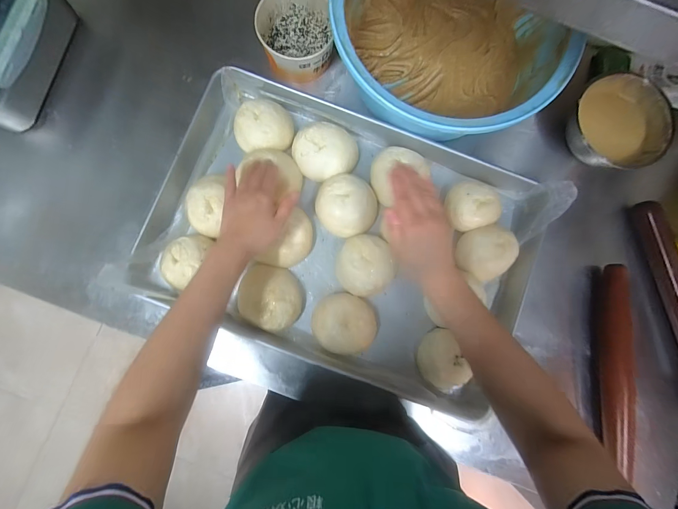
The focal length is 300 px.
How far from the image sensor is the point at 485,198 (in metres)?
0.498

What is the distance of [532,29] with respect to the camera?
1.663 ft

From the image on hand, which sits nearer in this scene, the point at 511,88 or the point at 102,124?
the point at 511,88

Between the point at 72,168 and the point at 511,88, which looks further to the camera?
the point at 72,168

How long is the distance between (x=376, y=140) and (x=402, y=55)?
16.3 centimetres

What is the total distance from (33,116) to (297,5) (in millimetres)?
493

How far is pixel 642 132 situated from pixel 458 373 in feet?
1.763

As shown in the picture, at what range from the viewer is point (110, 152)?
25.80 inches

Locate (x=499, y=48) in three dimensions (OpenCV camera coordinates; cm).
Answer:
(28.7, -36.7, 53.5)

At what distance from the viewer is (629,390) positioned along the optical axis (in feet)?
1.572

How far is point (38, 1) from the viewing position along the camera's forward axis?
455 mm

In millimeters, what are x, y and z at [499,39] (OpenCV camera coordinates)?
(288, -384, 538)

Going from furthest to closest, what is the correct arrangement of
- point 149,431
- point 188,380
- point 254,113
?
point 254,113 > point 188,380 > point 149,431

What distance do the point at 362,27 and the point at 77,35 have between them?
51.8 cm

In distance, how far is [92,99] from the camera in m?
0.577

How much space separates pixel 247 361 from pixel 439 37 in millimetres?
1377

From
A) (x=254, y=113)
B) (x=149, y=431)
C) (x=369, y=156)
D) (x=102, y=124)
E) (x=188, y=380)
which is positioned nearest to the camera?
(x=149, y=431)

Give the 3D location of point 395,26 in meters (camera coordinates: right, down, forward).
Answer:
(0.103, -0.411, 0.543)

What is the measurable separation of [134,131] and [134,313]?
425 millimetres

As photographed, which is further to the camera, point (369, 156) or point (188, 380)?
point (369, 156)

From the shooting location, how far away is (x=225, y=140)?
530 mm

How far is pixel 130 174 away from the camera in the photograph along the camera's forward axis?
2.363 ft

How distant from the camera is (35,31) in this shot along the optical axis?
46.1 centimetres
